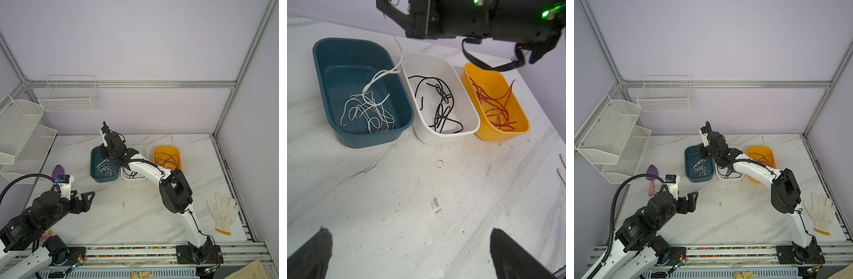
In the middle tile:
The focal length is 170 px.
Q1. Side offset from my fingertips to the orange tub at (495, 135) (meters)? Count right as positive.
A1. 0.218

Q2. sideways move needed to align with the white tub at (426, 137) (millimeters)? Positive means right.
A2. 34

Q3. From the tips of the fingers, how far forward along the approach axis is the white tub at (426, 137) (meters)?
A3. 0.271

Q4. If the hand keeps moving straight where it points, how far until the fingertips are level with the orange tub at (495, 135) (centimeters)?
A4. 33.1

